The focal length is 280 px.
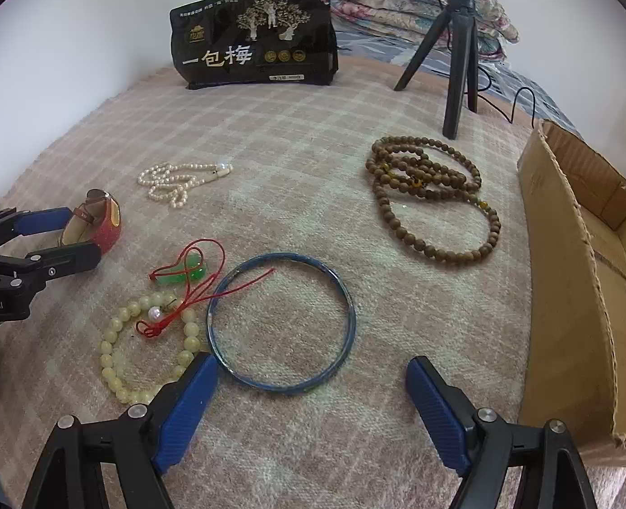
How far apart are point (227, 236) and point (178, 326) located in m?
0.058

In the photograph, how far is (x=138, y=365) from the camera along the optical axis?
0.355ft

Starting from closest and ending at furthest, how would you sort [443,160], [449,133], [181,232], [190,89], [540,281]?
[540,281] < [181,232] < [443,160] < [449,133] < [190,89]

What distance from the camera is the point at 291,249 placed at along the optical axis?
14.8 centimetres

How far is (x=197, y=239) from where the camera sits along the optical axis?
0.503 ft

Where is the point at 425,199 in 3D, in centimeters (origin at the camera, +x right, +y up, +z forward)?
(7.5, 3.8, 17.4)

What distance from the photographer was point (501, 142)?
25.0cm

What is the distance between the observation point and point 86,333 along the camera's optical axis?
0.116 m

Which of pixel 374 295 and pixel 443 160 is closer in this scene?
pixel 374 295

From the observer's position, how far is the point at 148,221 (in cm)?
16.5

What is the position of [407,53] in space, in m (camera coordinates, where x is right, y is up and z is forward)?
(0.260, 0.569, 0.592)

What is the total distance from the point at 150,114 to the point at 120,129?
0.045m

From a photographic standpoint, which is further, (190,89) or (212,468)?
(190,89)

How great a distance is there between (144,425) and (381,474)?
8.9 cm

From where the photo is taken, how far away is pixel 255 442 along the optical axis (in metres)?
0.091

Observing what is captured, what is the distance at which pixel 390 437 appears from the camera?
0.091 meters

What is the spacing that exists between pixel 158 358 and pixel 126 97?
0.511m

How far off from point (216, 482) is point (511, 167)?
0.329m

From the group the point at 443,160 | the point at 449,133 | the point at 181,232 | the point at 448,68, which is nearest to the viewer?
the point at 181,232

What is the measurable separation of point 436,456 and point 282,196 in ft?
0.542

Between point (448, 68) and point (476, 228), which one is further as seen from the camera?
point (448, 68)

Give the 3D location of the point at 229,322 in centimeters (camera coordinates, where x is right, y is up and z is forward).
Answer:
(-3.9, -3.1, 12.3)

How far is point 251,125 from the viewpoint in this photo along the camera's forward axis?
0.783 ft
